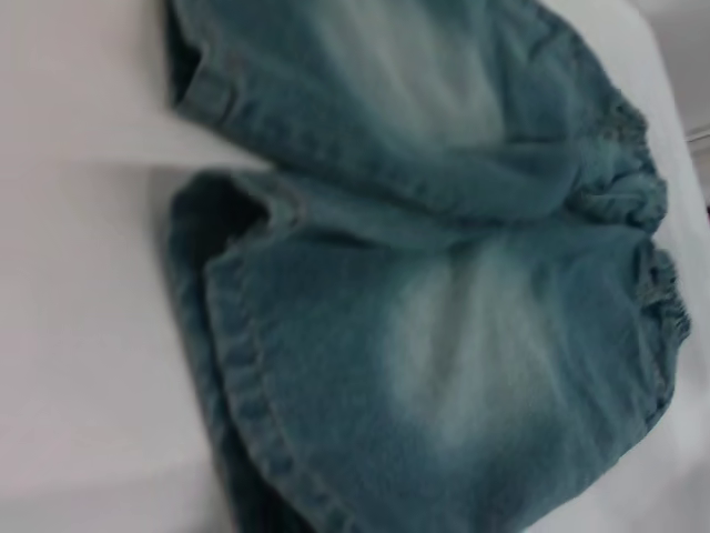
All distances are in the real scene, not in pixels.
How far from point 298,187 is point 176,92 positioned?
0.054m

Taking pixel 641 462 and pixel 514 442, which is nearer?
pixel 514 442

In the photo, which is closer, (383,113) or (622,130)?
(383,113)

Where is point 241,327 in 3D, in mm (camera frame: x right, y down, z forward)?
(-37, 20, 237)

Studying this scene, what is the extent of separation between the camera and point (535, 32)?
535mm

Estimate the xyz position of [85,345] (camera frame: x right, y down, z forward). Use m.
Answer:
(-0.075, 0.022, 0.196)

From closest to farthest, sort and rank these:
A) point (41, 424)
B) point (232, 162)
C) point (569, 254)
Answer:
point (41, 424)
point (232, 162)
point (569, 254)

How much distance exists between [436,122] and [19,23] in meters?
0.230

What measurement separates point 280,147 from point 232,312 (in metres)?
0.071

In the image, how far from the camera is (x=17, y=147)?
0.642ft

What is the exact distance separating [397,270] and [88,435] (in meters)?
0.163

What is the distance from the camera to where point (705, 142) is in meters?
1.093

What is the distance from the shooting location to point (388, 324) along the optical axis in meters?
0.299

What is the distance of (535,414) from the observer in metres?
0.362

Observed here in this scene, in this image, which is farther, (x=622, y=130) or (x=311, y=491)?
(x=622, y=130)

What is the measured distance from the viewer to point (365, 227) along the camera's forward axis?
0.269 meters

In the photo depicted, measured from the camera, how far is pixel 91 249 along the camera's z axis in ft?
0.672

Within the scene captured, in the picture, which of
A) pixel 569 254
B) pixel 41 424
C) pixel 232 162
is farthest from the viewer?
pixel 569 254

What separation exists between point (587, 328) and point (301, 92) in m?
0.284

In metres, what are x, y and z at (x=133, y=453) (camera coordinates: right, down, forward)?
(-0.062, 0.054, 0.198)

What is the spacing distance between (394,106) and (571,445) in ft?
0.679

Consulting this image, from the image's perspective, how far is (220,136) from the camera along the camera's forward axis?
255 millimetres

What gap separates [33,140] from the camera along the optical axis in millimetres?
200
